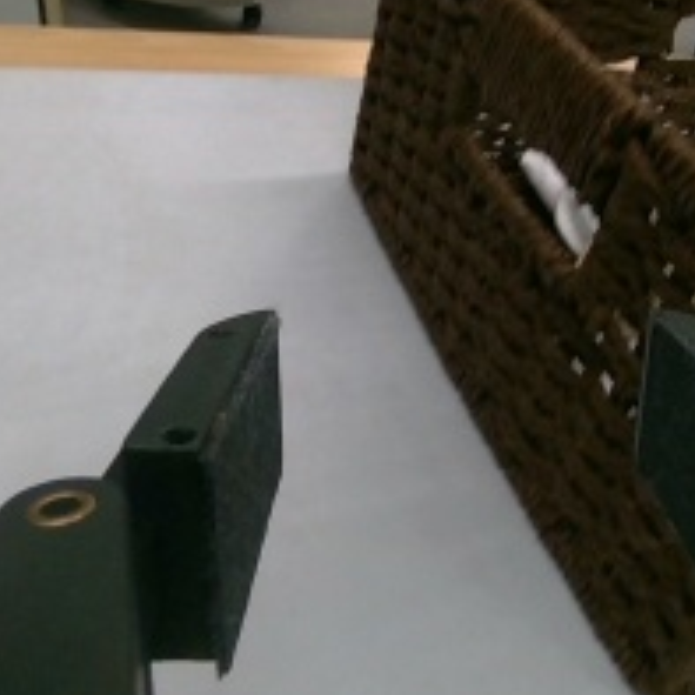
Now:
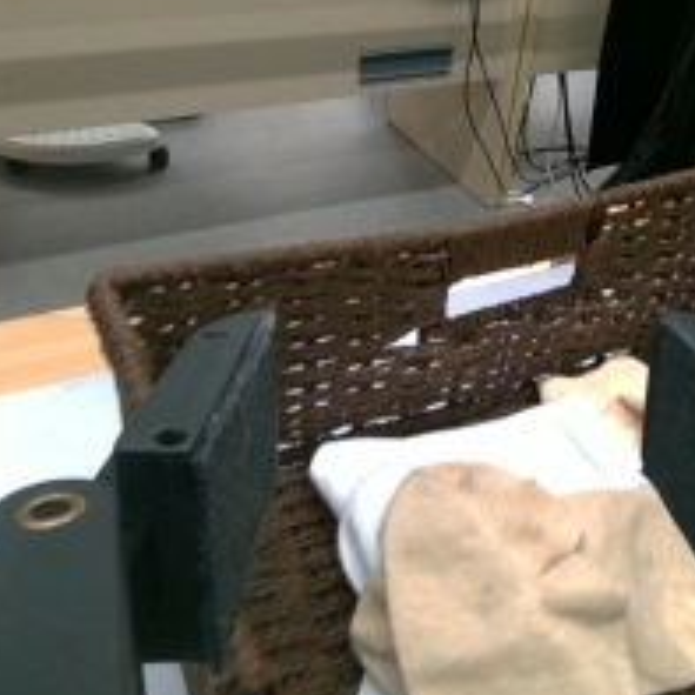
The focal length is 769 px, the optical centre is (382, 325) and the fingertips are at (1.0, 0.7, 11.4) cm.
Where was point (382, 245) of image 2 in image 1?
out of view
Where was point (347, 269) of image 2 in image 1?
out of view
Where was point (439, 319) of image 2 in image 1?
[661, 51]
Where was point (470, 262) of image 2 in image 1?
out of view
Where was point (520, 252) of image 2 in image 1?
out of view
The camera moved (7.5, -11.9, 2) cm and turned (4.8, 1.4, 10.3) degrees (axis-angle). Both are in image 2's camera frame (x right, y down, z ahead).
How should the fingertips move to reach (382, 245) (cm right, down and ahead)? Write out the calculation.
Same point in image 1: out of view, so can't triangulate
Depth ≈ 32.7 cm
Right of the camera = (x - centre x) · depth / focal length = (382 - 382) · 32.7 / 769 = 0.0 cm
Down from the camera = (y - centre y) · depth / focal length = (245 - 325) · 32.7 / 769 = -3.4 cm
Offset = (right, down, depth) - fingertips = (0.0, -3.4, 32.7) - (1.0, 0.7, 11.4) = (-1.0, -4.1, 21.3) cm
Would closing now pinch that exact spot? no
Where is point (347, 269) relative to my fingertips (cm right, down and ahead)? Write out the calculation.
Same point in image 1: out of view, so can't triangulate
Depth ≈ 32.6 cm
Right of the camera = (x - centre x) · depth / focal length = (347 - 382) · 32.6 / 769 = -1.5 cm
Down from the camera = (y - centre y) · depth / focal length = (269 - 325) · 32.6 / 769 = -2.4 cm
Offset = (right, down, depth) - fingertips = (-1.5, -2.4, 32.6) - (1.0, 0.7, 11.4) = (-2.5, -3.1, 21.2) cm
Would closing now pinch that exact spot? no
